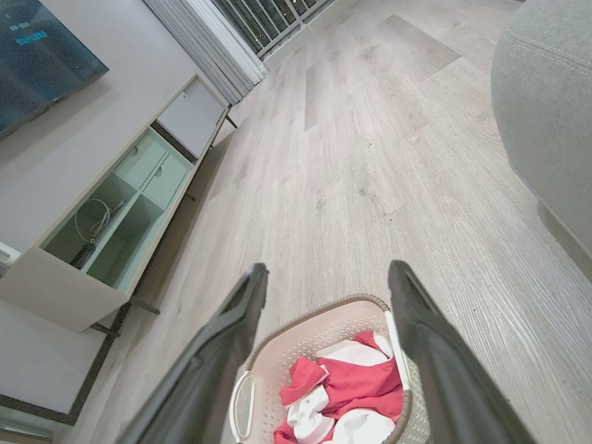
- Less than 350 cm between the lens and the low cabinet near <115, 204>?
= yes
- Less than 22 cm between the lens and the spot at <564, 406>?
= no
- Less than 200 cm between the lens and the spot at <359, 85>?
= yes
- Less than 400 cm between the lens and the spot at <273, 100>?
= yes
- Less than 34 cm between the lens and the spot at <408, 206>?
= no
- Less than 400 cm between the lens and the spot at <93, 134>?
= yes
